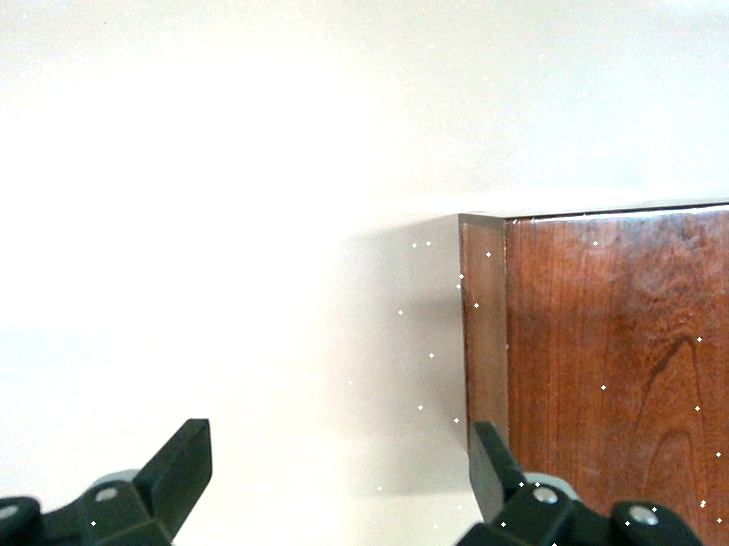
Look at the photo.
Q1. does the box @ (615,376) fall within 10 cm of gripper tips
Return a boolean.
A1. false

